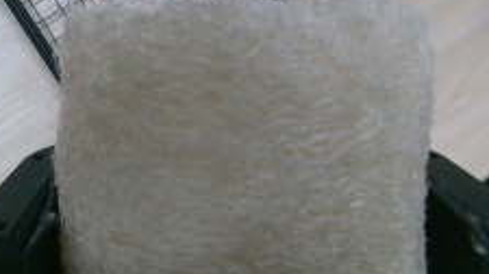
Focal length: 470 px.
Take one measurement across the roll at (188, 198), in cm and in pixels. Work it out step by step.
Real size: about 5.5 cm
Opposite edges: (59, 200), (425, 197)
Size in pixels = sqrt((425 - 59)^2 + (200 - 197)^2) = 366 px
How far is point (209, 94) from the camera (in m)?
0.061
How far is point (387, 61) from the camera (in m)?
0.063
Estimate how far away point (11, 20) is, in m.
0.263
